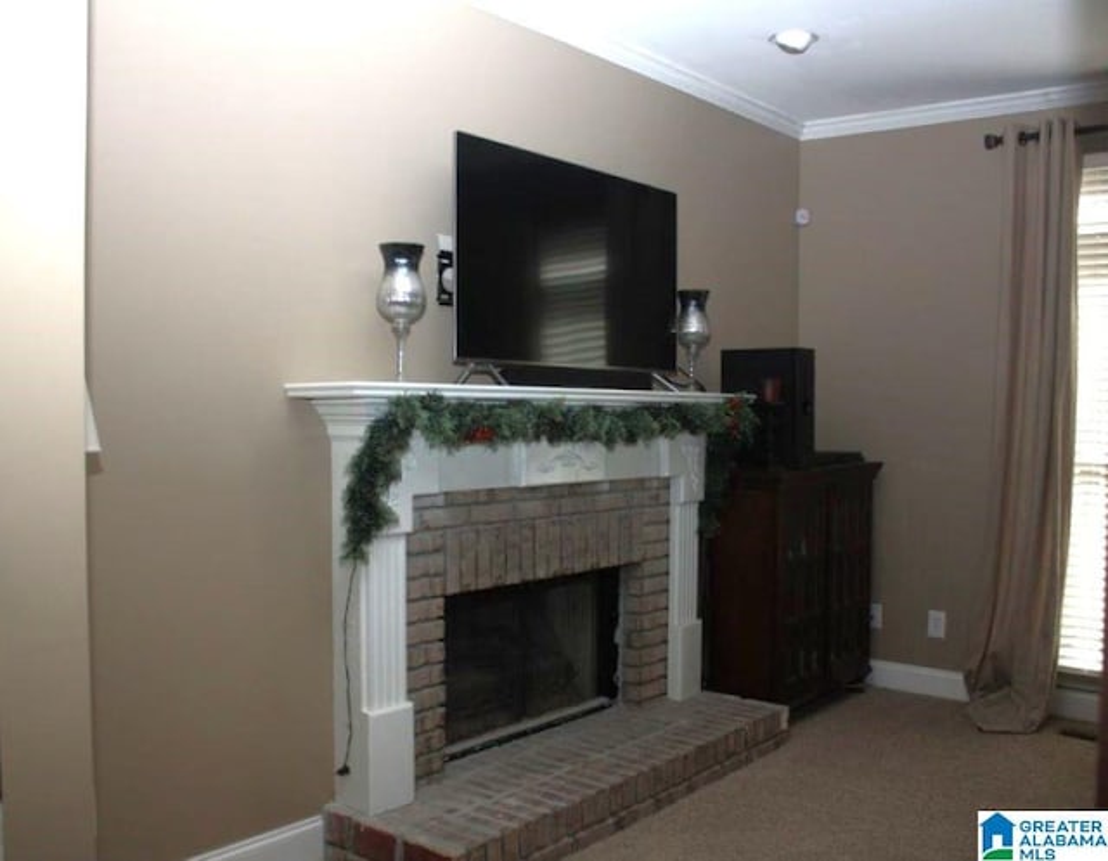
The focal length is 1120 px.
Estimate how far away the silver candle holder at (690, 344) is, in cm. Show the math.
Edge pixels: (690, 289), (695, 389)
Physical span ≈ 36.7 cm
Span in the image = sqrt((695 - 690)^2 + (389 - 289)^2) = 100 px
Depth = focal length * physical span / span in the image = 1120 * 36.7 / 100 = 411.0 cm
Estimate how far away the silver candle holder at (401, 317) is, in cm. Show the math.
Edge pixels: (401, 241), (401, 380)
Physical span ≈ 37.0 cm
Span in the image = 380 - 241 = 139 px
Depth = focal length * physical span / span in the image = 1120 * 37.0 / 139 = 298.1 cm
